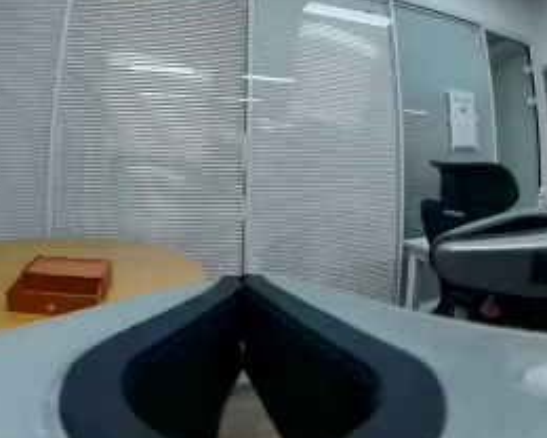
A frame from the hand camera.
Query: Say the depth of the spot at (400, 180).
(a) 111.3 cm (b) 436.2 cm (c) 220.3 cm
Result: c
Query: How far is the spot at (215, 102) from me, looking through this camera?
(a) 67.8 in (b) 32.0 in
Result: a
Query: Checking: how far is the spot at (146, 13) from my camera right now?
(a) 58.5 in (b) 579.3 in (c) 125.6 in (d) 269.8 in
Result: a
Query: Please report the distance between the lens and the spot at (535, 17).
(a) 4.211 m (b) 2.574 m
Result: b
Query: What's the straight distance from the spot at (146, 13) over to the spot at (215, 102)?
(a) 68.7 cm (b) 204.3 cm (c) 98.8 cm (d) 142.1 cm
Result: a
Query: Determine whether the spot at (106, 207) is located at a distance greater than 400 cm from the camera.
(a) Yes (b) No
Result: b
